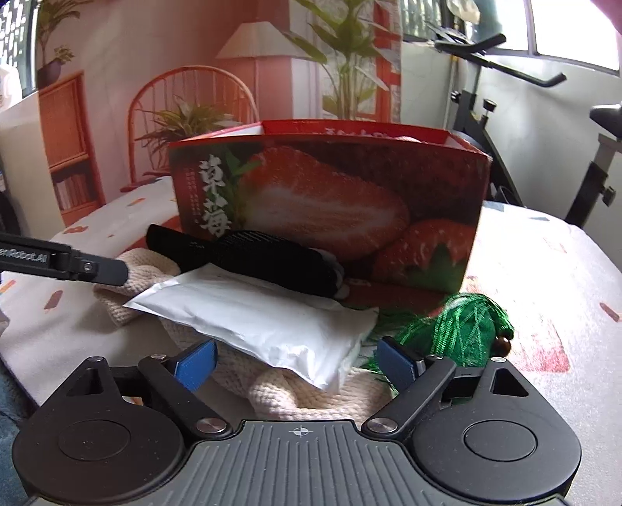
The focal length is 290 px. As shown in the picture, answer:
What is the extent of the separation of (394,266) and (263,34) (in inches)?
32.97

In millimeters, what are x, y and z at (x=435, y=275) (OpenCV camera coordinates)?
(123, 3, 239)

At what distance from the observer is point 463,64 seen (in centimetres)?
100.4

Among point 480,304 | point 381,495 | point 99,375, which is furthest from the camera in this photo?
point 480,304

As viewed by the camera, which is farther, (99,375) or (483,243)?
(483,243)

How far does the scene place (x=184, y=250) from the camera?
27.3 cm

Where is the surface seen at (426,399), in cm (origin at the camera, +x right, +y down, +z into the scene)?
(3.4, 3.4, 6.6)

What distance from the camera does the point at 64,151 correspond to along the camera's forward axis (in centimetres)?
66.4

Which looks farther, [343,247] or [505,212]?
[505,212]

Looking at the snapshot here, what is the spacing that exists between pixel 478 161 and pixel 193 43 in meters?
0.868

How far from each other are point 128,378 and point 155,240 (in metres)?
0.231

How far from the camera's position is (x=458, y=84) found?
108.1 centimetres

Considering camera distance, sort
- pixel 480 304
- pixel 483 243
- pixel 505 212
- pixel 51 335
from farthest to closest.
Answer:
1. pixel 505 212
2. pixel 483 243
3. pixel 51 335
4. pixel 480 304

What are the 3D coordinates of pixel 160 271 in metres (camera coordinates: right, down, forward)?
(-0.126, -0.001, 0.247)

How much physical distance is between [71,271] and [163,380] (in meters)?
0.134

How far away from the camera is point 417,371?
0.090 m

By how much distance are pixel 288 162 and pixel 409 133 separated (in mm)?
246

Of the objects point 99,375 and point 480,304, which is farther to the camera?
point 480,304

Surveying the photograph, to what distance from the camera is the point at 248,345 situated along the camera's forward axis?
0.152 meters

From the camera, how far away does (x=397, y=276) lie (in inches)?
10.02

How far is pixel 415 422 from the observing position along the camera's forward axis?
6.1cm

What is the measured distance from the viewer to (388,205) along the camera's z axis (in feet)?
0.730

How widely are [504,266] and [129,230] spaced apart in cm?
53.4
